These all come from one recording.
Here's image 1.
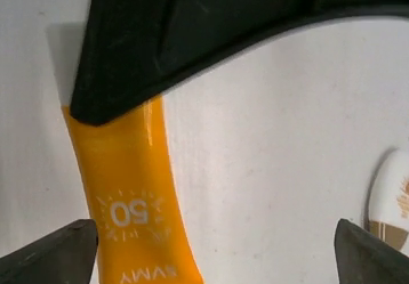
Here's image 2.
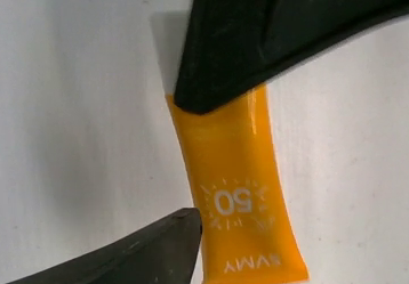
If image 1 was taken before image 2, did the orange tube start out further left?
yes
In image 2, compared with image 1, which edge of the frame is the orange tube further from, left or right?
left
